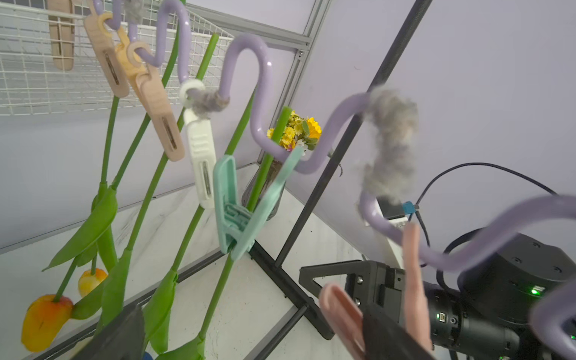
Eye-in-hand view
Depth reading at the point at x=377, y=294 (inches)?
10.8
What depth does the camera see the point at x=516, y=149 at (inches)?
22.7
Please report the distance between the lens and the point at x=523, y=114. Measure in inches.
21.9
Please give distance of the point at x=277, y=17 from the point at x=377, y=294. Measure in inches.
23.4
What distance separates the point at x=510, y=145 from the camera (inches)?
22.8
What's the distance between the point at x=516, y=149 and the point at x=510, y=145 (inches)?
0.5
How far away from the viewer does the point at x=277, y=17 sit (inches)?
24.0
